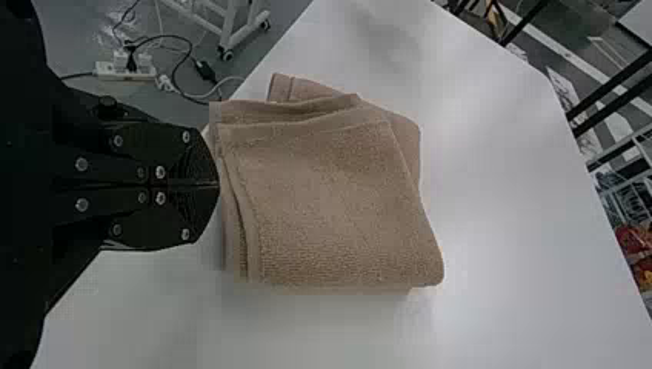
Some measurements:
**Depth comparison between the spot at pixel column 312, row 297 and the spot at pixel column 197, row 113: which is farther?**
The spot at pixel column 197, row 113

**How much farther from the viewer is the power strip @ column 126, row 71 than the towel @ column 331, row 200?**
99.0 centimeters

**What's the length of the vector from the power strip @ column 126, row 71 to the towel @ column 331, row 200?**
134.7 centimeters

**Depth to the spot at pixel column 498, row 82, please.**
69.6 centimeters

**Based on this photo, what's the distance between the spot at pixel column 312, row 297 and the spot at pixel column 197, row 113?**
127.3 centimeters

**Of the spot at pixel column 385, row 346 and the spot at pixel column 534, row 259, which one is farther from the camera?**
The spot at pixel column 534, row 259

